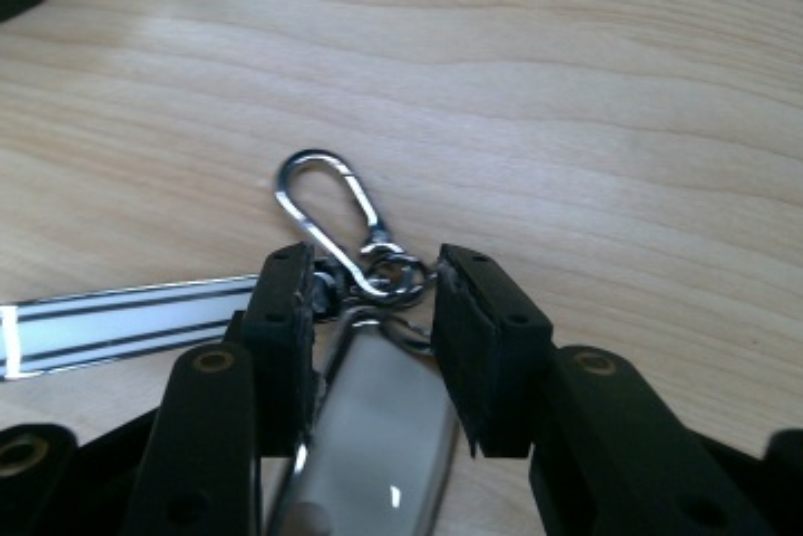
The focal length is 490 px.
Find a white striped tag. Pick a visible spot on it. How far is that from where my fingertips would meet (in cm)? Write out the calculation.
Where the fingertips would meet: at (374, 296), depth: about 11.2 cm
White striped tag: at (36, 338), depth: about 10.6 cm
Ahead = object depth - fingertip depth = 10.6 - 11.2 = -0.6 cm
Right of the fingertips: about -7.4 cm
Down from the fingertips: about 0.9 cm
Total distance = sqrt(ahead^2 + right^2 + down^2) = sqrt((-0.6)^2 + (-7.4)^2 + 0.9^2) = 7.5 cm
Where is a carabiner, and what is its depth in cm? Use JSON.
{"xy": [308, 159], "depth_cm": 13.1}
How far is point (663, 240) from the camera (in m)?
0.13
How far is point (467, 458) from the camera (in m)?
0.13
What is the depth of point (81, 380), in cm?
12.7
